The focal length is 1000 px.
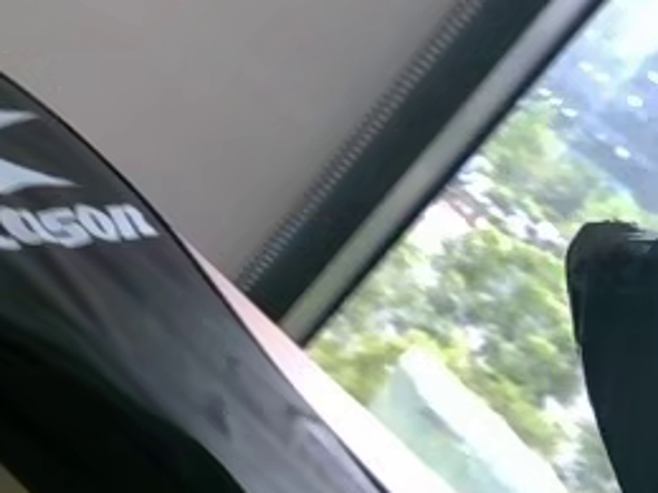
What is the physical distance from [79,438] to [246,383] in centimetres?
9.6

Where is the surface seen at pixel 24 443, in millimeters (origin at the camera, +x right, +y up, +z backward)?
(-97, -64, -314)

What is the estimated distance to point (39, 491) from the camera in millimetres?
316

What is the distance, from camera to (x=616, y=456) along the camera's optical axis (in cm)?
9.9

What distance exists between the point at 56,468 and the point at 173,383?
52 millimetres

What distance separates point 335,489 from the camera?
0.373m

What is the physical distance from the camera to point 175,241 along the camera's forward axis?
0.464 m

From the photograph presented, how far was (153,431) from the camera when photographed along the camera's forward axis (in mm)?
308

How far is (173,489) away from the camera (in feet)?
1.003

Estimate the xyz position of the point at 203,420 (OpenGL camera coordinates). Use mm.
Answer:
(-42, -58, -337)

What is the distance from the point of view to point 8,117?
449 millimetres

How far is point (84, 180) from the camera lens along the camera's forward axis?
448 millimetres

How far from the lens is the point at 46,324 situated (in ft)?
1.061

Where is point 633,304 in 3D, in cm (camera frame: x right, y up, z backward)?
(2.7, -0.5, -9.6)
